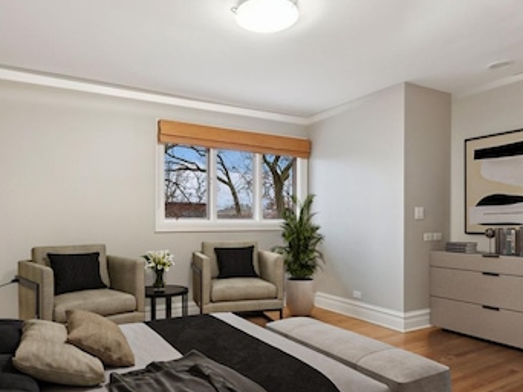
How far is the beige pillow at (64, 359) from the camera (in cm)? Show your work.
Opposite edges: (12, 356), (105, 373)
Physical size ≈ 37.3 cm
Size in pixels = √((105 - 12)² + (373 - 356)²) = 95 px
Focal length ≈ 400 px
Distance from the camera = focal length · physical size / size in pixels = 400 · 37.3 / 95 = 157.1 cm
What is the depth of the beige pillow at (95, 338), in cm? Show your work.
Opposite edges: (66, 316), (135, 361)
Physical size ≈ 37.4 cm
Size in pixels = √((135 - 66)² + (361 - 316)²) = 82 px
Distance from the camera = focal length · physical size / size in pixels = 400 · 37.4 / 82 = 182.4 cm
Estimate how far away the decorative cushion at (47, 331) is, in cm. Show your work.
Opposite edges: (21, 328), (67, 332)
Physical size ≈ 21.4 cm
Size in pixels = √((67 - 21)² + (332 - 328)²) = 46 px
Distance from the camera = focal length · physical size / size in pixels = 400 · 21.4 / 46 = 186.1 cm
